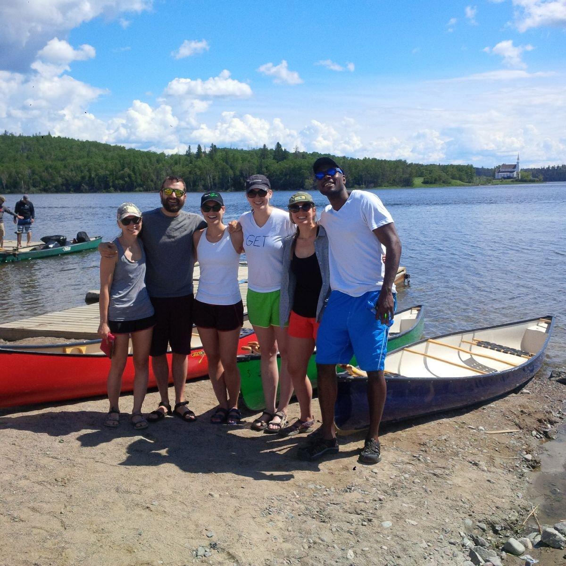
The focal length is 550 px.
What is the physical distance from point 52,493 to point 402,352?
5.10 metres

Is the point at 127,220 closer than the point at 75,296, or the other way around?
the point at 127,220

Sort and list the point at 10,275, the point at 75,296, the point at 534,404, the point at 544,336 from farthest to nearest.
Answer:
the point at 10,275
the point at 75,296
the point at 544,336
the point at 534,404

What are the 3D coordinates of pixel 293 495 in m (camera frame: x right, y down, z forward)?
(0.08, 1.64, 4.23)

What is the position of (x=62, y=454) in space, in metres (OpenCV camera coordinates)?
(-1.87, 1.46, 4.62)

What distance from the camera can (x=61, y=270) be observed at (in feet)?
66.0

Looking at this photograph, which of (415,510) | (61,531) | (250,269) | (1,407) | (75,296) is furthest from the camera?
(75,296)

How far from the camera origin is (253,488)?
428 cm

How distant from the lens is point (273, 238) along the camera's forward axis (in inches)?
191

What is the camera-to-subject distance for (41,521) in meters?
3.64

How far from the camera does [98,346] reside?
730 cm

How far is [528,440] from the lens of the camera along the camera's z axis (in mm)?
6113

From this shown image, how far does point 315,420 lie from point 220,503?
2195mm

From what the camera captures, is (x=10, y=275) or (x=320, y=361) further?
(x=10, y=275)

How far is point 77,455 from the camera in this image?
4.63 m

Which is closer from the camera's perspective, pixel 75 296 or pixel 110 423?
pixel 110 423

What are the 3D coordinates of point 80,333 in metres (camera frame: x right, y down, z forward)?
(-3.32, 0.83, 8.94)

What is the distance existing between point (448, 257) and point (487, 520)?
20682mm

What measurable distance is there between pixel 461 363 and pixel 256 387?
3774mm

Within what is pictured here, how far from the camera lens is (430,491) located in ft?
14.9

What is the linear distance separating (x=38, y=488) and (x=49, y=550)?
79 centimetres

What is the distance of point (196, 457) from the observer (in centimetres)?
477

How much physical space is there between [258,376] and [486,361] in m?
4.09
